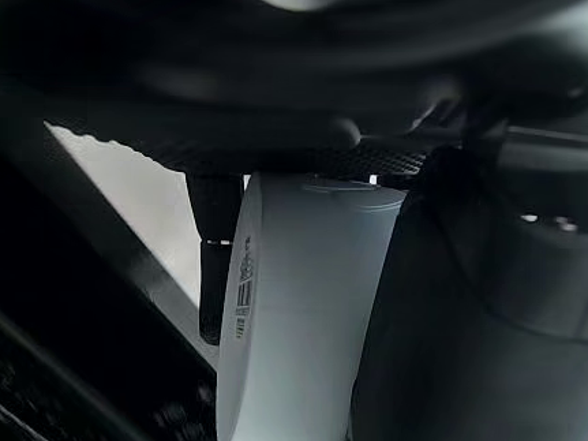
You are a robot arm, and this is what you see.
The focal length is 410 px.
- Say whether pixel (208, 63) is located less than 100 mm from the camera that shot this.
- yes
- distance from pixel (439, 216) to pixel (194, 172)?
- approx. 68 mm
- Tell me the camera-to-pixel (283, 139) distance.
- approx. 65 mm
